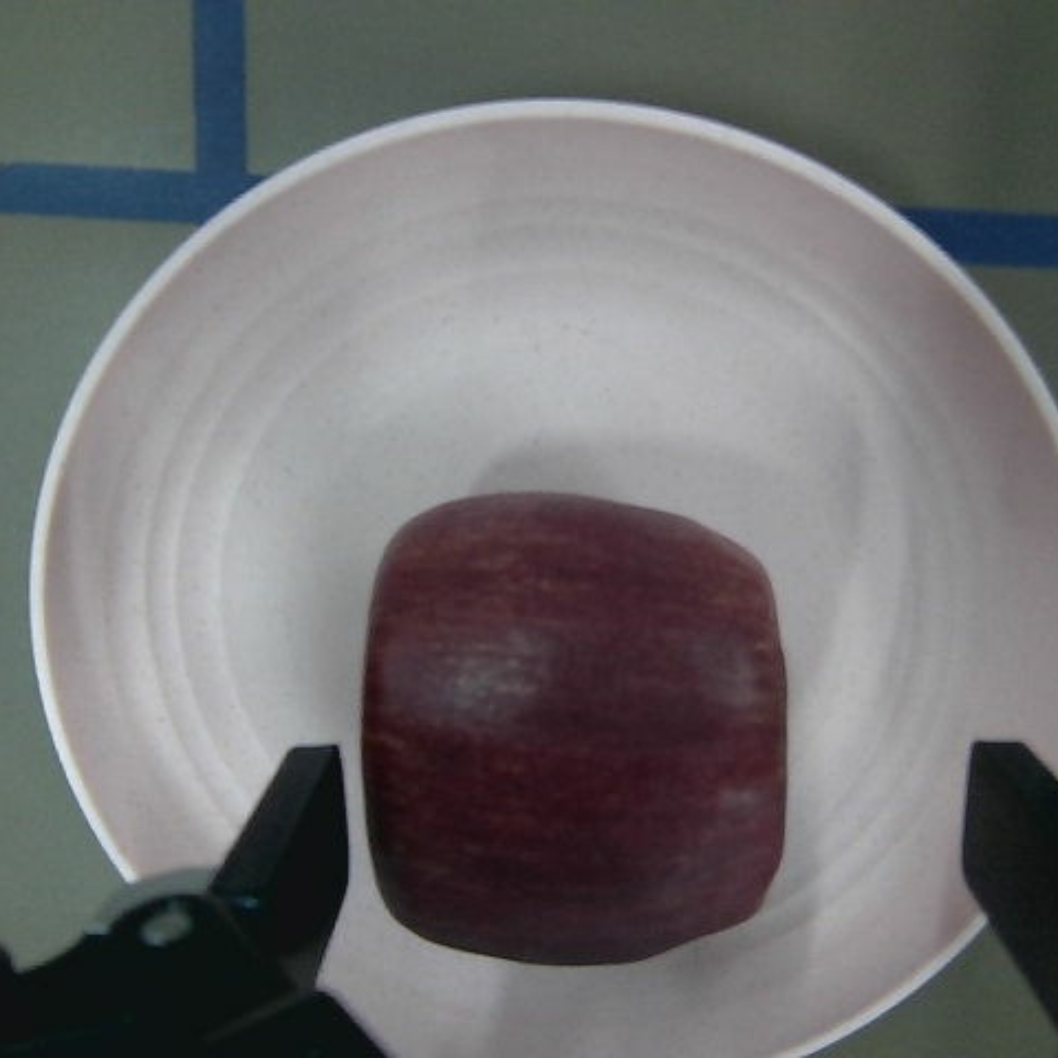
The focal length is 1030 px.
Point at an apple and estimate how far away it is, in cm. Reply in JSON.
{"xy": [576, 666], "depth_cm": 14.1}
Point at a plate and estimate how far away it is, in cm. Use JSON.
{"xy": [627, 303], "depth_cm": 19.5}
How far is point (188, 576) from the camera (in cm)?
20.8
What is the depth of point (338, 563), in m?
0.211
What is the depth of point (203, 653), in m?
0.214
